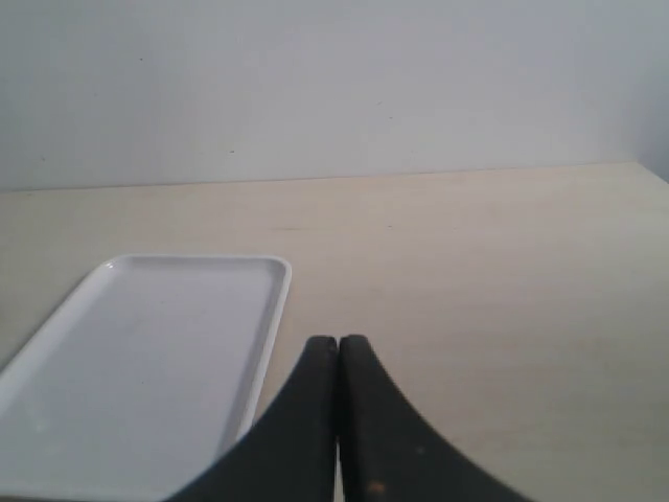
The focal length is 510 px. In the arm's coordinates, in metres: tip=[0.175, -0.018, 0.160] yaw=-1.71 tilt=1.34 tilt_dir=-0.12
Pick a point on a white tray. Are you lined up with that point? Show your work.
White tray: pixel (133, 387)
Going straight down, the gripper lands: below the image
Error right in the image ≈ -0.154 m
Error up in the image ≈ 0.170 m
Image right, in the arm's axes = (cos(yaw), sin(yaw)) = (cos(-1.71), sin(-1.71)) = (-0.139, -0.990)
Image up, in the arm's axes = (-sin(yaw), cos(yaw)) = (0.990, -0.139)
Move = error right × image right + error up × image up = -0.154 × (-0.139, -0.990) + 0.170 × (0.990, -0.139) = (0.190, 0.129) m
New position = tip + move = (0.175, -0.018) + (0.190, 0.129) = (0.365, 0.111) m
Distance to move = √(0.190² + 0.129²) = 0.230 m
Lined up (within 0.02 m)? 0.230 ≥ 0.02, so no
